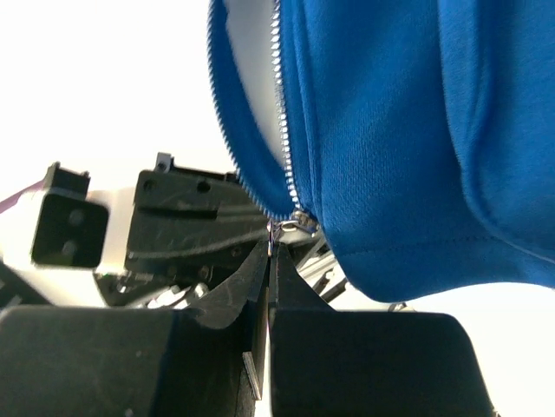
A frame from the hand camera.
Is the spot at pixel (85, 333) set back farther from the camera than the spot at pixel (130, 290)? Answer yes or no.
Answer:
no
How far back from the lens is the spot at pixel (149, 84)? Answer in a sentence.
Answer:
The spot at pixel (149, 84) appears at a camera distance of 656mm.
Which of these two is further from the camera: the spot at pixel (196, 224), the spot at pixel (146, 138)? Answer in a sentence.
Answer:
Depth comparison of the spot at pixel (196, 224) and the spot at pixel (146, 138): the farther is the spot at pixel (146, 138).
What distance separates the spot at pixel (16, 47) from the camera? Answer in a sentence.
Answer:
The spot at pixel (16, 47) appears at a camera distance of 606mm.
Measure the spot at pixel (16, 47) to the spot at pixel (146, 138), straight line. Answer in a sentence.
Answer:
In the real scene, the spot at pixel (16, 47) and the spot at pixel (146, 138) are separated by 263mm, point to point.
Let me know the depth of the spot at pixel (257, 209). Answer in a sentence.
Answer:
The picture puts the spot at pixel (257, 209) at a depth of 180mm.
